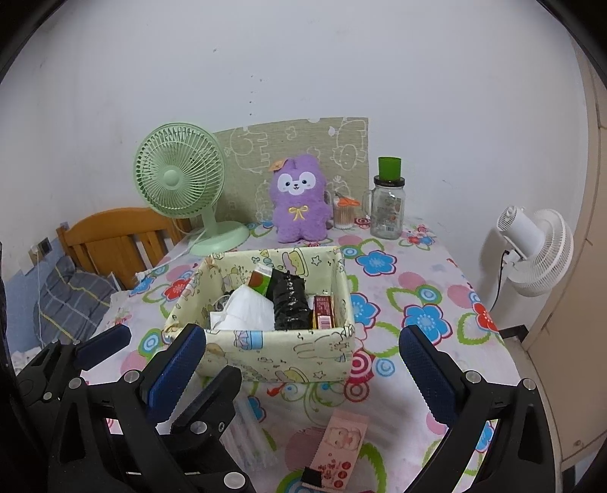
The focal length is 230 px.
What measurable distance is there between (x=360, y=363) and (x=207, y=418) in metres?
0.232

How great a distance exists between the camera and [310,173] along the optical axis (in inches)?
21.11

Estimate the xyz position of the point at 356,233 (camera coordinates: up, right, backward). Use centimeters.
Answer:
(6.7, 13.6, -56.4)

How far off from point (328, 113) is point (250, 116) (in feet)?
0.674

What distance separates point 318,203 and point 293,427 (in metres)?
0.453

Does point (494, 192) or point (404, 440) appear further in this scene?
point (494, 192)

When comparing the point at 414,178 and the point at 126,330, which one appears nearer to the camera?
the point at 126,330

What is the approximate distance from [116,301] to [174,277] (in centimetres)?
34.1

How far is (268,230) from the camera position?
63.0 cm

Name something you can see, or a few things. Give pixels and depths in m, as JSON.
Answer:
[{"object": "purple plush", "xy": [300, 197], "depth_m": 0.519}, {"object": "black crinkled bag", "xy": [290, 300], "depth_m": 0.282}, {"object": "white soft pack", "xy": [247, 307], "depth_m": 0.279}, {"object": "red box", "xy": [324, 311], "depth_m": 0.270}, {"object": "pale yellow fabric basket", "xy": [281, 351], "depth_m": 0.206}, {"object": "pink packet", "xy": [342, 444], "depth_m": 0.173}]

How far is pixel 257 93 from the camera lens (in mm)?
489

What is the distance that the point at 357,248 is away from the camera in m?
0.501

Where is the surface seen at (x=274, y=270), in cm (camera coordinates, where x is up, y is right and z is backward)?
(-1.5, -3.8, -32.4)

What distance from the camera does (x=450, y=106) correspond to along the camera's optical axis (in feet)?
1.448

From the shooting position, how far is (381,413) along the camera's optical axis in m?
0.203

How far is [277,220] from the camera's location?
54.3 centimetres

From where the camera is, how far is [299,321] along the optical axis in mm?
271

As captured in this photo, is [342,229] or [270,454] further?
[342,229]
